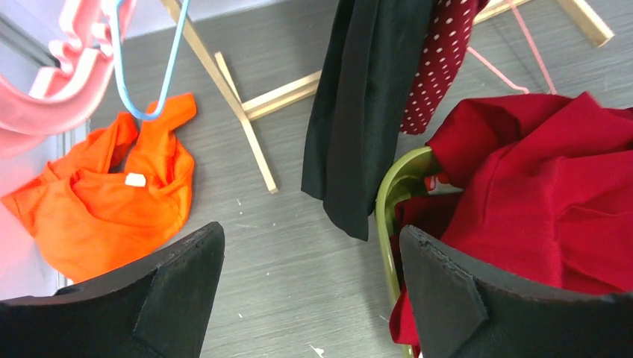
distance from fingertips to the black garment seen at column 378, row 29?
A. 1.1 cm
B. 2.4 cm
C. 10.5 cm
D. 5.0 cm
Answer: C
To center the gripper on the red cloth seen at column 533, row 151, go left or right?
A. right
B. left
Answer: A
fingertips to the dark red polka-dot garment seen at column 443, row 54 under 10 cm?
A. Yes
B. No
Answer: B
